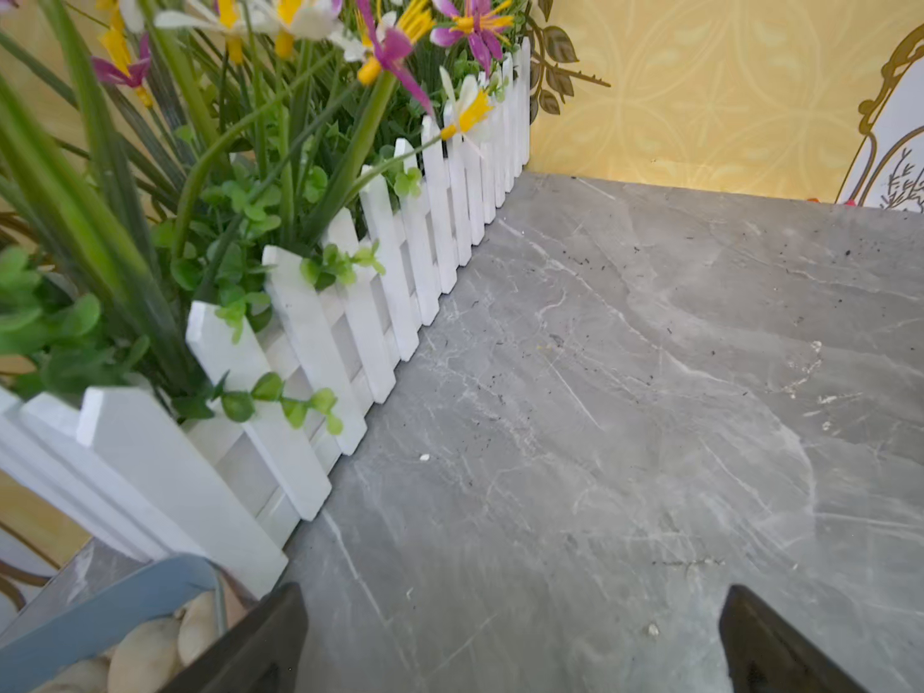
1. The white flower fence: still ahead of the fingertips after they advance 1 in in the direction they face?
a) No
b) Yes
b
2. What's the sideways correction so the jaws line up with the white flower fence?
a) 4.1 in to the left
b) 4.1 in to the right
a
